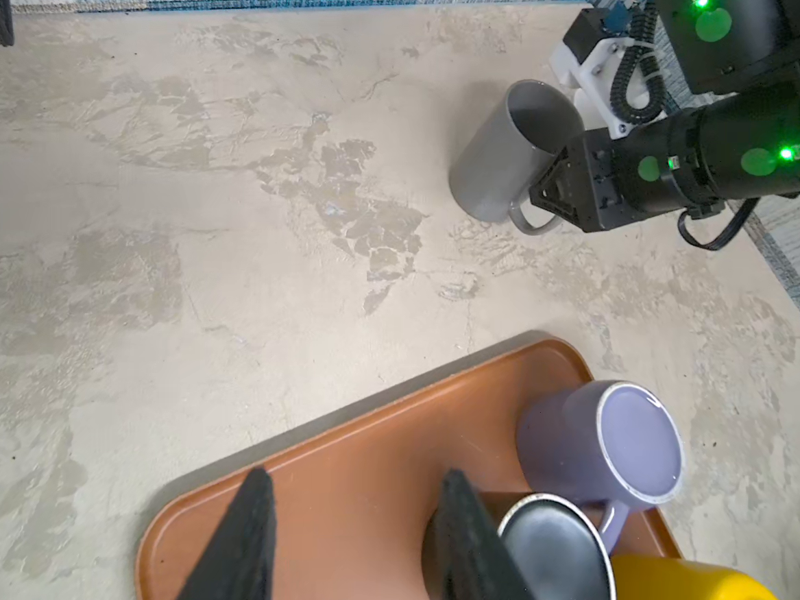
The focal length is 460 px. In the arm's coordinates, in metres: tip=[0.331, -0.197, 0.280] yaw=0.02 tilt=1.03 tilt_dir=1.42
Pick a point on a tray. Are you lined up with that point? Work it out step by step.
Tray: pixel (364, 494)
Spot straight below the gripper: (259, 521)
Error right in the image ≈ 0.072 m
Error up in the image ≈ 0.015 m
Image right, in the arm's axes = (cos(yaw), sin(yaw)) = (cos(0.02), sin(0.02)) = (1.000, 0.020)
Image up, in the arm's axes = (-sin(yaw), cos(yaw)) = (-0.020, 1.000)
Move = error right × image right + error up × image up = 0.072 × (1.000, 0.020) + 0.015 × (-0.020, 1.000) = (0.072, 0.016) m
Goal = tip + move = (0.331, -0.197) + (0.072, 0.016) = (0.403, -0.181) m
Length of the move = √(0.072² + 0.016²) = 0.074 m
Lined up (within 0.02 m)? 0.074 ≥ 0.02, so no
